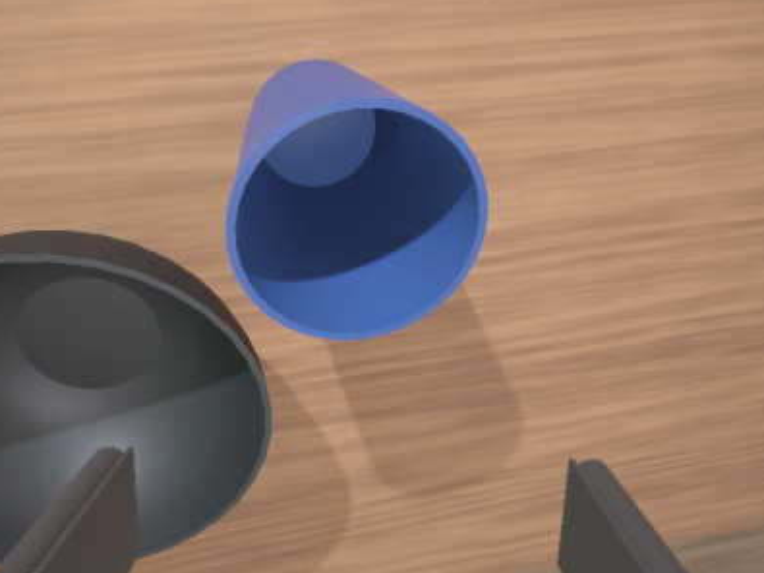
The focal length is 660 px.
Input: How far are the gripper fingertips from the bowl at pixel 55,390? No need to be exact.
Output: About 11 in straight-line.
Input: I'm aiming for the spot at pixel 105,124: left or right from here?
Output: Left for the spot at pixel 105,124.
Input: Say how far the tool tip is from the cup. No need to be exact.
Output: 7 in in a straight line.
